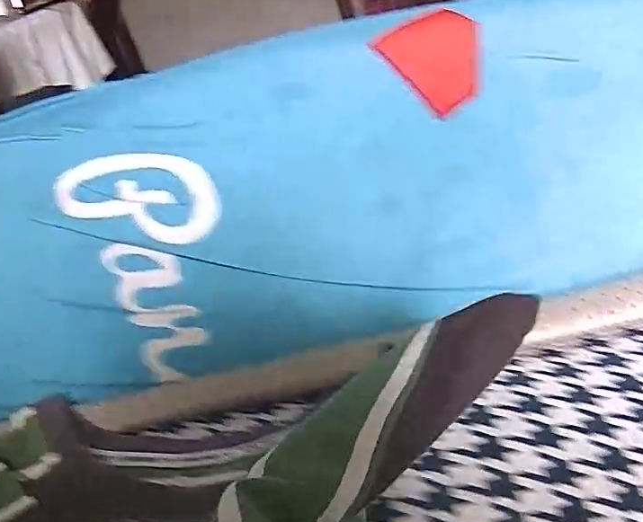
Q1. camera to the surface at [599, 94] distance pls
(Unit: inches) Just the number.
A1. 13.9

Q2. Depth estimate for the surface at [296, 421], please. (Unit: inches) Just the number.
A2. 12.3

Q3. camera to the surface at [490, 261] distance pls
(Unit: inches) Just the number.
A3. 14.2

